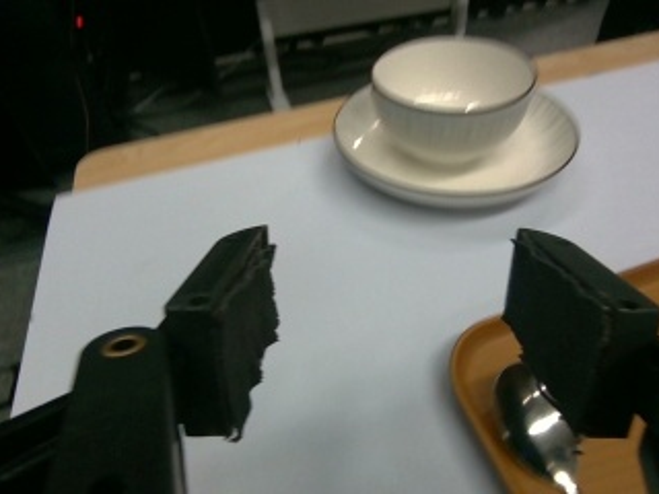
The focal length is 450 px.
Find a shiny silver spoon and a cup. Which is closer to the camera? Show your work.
Shiny silver spoon: at (542, 441), depth ≈ 18.1 cm
Cup: at (452, 83), depth ≈ 35.3 cm
Depths: 18.1 < 35.3
Closer: shiny silver spoon
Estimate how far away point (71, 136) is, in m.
1.239
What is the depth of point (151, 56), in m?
1.751
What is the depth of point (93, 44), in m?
1.524
